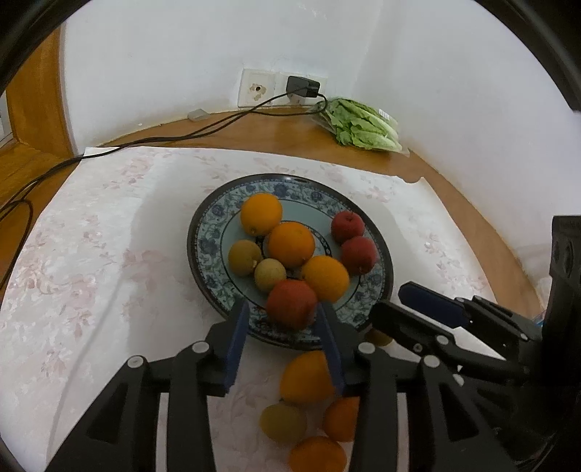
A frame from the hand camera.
Measured in 3D, the distance from the spot at (159, 86) to the spot at (362, 295) is 41.8 cm.
Along the camera's viewing axis, the spot at (206, 74) is 29.5 cm out.
From where the picture was taken, the spot at (159, 86) is about 25.6 cm away.
When the spot at (369, 394) and the spot at (335, 135) are compared by camera distance, the farther is the spot at (335, 135).
The spot at (274, 373) and the spot at (288, 223) differ in depth, and the closer of them is the spot at (274, 373).
